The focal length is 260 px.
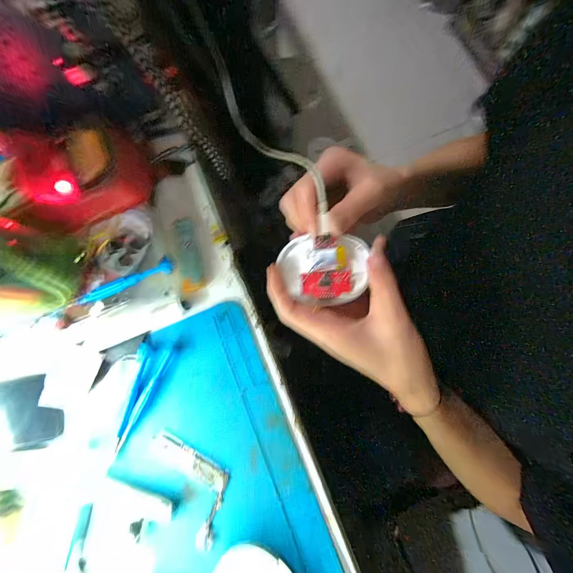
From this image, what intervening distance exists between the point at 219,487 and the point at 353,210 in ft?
0.946

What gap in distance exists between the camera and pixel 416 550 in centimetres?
68.9

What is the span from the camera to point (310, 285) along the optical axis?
0.758 feet

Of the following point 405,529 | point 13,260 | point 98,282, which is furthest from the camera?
point 405,529

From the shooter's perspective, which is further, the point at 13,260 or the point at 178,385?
the point at 178,385

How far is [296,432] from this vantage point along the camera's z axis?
0.828ft

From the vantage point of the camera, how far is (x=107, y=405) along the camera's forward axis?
0.865ft

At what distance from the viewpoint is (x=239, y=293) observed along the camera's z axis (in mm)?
277

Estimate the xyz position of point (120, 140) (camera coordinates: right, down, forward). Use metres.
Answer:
(-0.169, -0.149, 0.264)

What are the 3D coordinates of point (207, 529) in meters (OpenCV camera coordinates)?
(-0.074, 0.229, 0.244)

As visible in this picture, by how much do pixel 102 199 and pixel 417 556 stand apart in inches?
41.04

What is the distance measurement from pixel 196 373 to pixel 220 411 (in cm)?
4.5

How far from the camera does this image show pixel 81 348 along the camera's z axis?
10.23 inches

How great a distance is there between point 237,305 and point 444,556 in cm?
92.6

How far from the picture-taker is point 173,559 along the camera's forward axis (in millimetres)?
241

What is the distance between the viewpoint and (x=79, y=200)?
0.800 feet

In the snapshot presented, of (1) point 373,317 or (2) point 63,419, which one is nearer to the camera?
(1) point 373,317

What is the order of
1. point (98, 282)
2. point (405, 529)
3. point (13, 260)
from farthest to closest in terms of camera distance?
point (405, 529) > point (98, 282) > point (13, 260)

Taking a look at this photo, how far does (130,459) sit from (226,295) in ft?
0.600

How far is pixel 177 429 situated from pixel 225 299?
13.8cm

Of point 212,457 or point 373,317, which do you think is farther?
point 212,457

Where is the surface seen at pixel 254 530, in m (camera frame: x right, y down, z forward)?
(-0.030, 0.224, 0.238)

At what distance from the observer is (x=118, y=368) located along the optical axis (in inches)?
10.49
